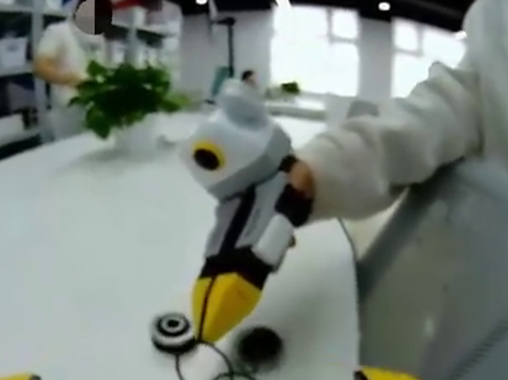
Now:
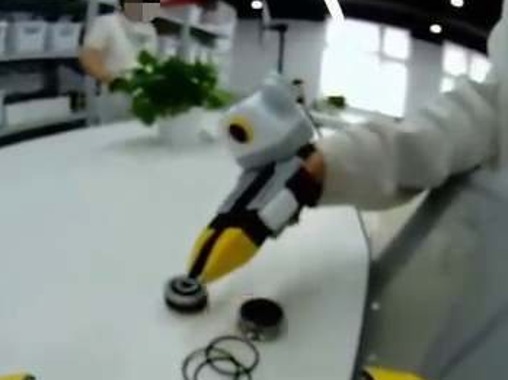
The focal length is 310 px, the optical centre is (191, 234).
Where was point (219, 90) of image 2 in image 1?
[172, 94]
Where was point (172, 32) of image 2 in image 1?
[119, 37]
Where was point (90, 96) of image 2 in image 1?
[42, 111]
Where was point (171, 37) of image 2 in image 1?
[118, 41]
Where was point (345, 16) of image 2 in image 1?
[292, 3]
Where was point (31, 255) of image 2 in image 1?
[3, 305]
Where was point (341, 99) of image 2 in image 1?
[294, 85]
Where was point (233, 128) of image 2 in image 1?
[200, 154]
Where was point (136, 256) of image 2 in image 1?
[113, 294]
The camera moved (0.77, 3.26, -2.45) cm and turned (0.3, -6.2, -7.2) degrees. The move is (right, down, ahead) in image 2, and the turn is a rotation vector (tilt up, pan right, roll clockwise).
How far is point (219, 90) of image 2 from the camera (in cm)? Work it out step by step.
Match in image 1: (172, 94)
Lens distortion: too large to triangulate
Depth by eye ≈ 87.1 cm
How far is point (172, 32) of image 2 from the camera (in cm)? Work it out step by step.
Match in image 1: (119, 37)
Lens distortion: too large to triangulate
Depth by eye ≈ 325.0 cm
